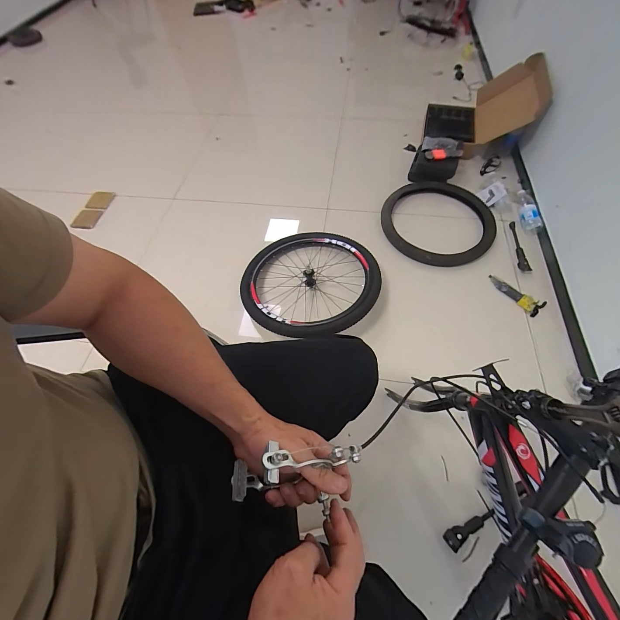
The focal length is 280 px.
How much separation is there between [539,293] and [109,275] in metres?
1.276

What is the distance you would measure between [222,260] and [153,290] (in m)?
1.572

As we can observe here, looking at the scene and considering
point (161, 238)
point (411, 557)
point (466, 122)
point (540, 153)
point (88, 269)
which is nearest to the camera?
point (88, 269)

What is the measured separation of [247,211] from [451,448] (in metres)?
1.382

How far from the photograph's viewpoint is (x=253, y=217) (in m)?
1.542

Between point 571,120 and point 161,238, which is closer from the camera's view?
point 571,120

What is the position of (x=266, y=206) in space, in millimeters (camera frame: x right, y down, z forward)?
(-222, -533, 1438)

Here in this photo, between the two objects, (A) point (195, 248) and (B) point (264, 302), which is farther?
(A) point (195, 248)

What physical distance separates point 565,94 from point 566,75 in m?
0.061

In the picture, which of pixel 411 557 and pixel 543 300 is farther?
pixel 543 300

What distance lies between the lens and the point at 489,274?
41.71 inches

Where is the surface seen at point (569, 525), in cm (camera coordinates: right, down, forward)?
(29.9, 24.9, 32.1)

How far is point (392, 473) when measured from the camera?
0.842 metres

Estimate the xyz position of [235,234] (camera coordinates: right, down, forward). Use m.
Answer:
(-0.448, -0.453, 1.666)

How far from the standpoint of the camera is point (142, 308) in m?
0.297

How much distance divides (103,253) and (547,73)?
63.81 inches

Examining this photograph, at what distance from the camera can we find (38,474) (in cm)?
19.3

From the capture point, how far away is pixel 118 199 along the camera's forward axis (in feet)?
4.968

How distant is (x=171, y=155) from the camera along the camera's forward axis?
5.176 ft

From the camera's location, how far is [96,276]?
0.888ft

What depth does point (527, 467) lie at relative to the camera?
440 mm

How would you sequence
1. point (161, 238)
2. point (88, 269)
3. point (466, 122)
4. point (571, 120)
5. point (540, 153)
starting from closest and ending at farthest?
1. point (88, 269)
2. point (571, 120)
3. point (540, 153)
4. point (466, 122)
5. point (161, 238)

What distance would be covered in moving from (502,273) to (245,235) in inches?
51.74
